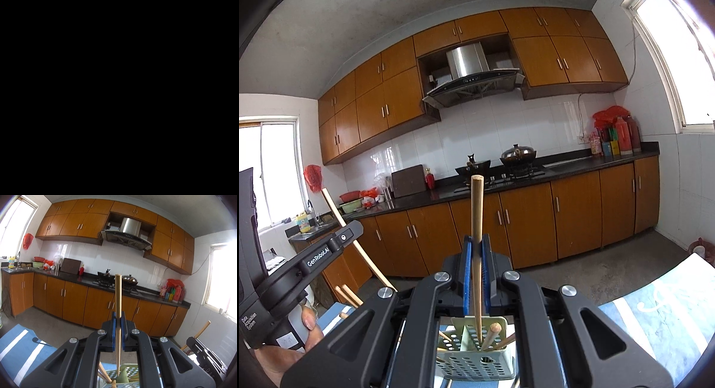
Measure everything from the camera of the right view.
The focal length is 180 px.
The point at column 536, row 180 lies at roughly 1.2 m from the camera.
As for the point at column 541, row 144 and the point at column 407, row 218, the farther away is the point at column 541, row 144.
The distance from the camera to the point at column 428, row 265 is 1.5 m.
